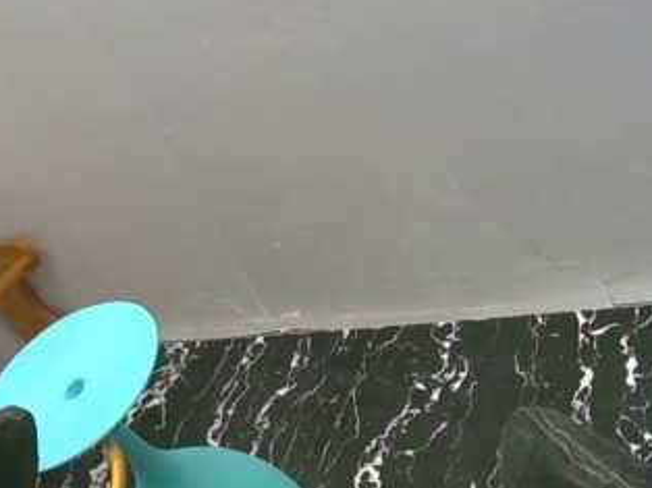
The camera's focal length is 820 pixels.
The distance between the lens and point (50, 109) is 788 mm.
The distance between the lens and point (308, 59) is 656 mm.
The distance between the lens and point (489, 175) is 662 mm.
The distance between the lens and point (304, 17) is 634 mm.
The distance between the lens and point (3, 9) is 729 mm.
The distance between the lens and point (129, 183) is 819 mm.
